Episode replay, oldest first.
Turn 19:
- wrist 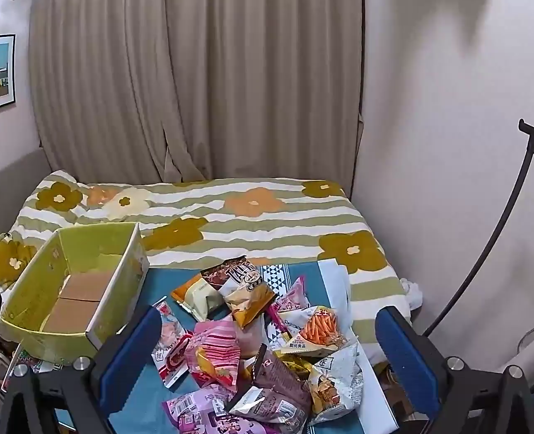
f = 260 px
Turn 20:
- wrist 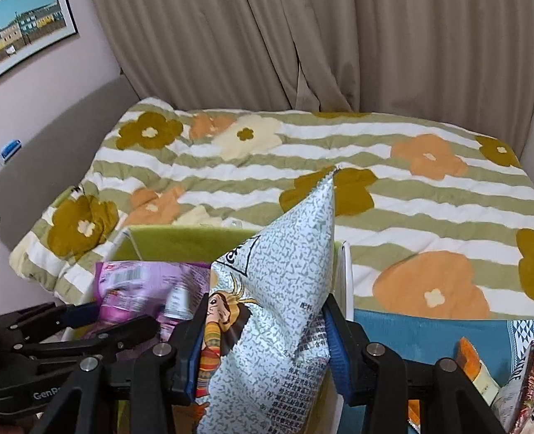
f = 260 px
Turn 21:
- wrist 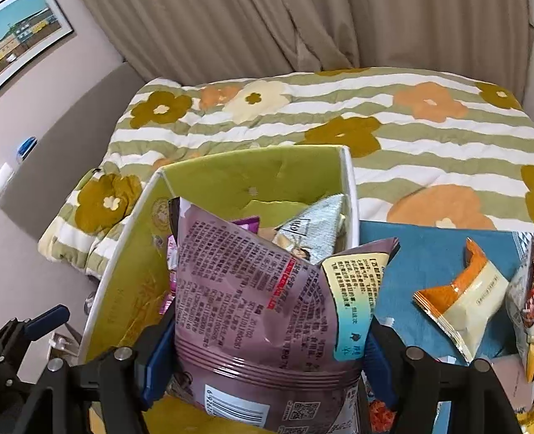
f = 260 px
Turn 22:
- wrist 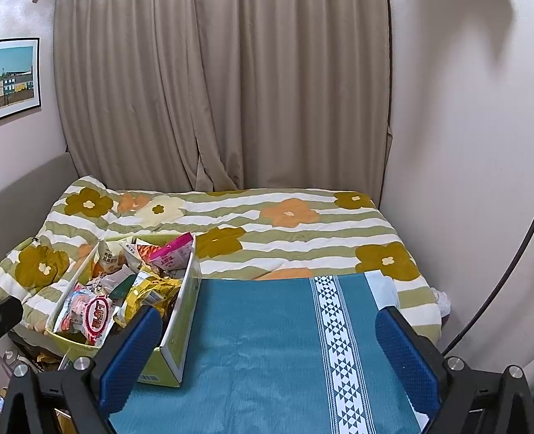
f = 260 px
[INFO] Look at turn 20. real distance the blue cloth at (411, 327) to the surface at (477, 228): 19.0 inches
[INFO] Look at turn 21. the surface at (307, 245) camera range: 9.7 inches
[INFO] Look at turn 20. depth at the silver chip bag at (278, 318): 3.7 inches
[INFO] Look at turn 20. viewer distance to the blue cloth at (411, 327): 9.7 inches
